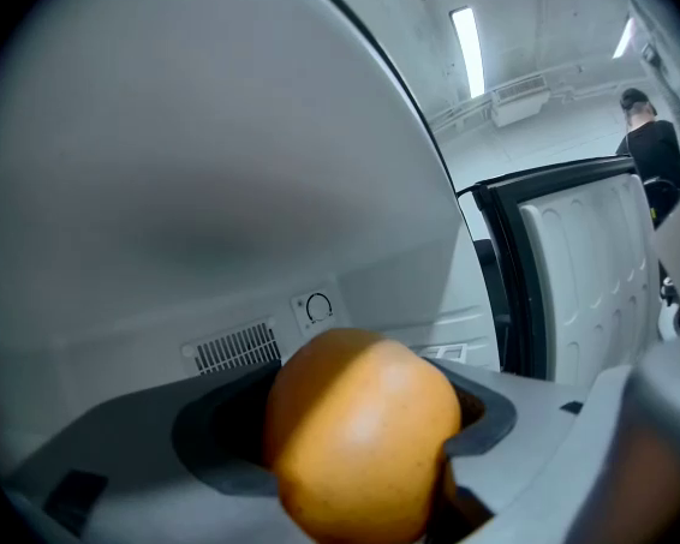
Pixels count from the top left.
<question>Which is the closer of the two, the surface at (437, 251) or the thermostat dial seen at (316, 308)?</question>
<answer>the surface at (437, 251)</answer>
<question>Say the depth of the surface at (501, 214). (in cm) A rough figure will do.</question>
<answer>15 cm</answer>
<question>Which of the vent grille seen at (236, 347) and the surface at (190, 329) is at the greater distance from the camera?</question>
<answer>the vent grille seen at (236, 347)</answer>
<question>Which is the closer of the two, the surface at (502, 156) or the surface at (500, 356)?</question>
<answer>the surface at (500, 356)</answer>
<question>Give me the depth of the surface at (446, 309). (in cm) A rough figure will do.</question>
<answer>20 cm</answer>
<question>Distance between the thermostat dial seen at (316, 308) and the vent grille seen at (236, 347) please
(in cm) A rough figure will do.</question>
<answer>12 cm</answer>
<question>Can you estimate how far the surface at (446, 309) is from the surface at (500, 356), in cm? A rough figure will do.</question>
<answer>10 cm</answer>
